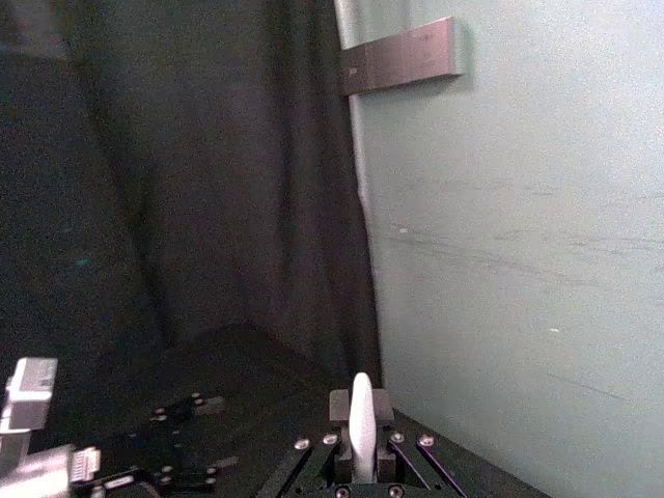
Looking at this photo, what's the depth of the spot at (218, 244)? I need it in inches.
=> About 34.6 in
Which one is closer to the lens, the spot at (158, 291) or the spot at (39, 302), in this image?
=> The spot at (39, 302)
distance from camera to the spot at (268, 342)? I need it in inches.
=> About 33.3 in
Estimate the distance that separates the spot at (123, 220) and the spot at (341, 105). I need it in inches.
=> About 19.5 in
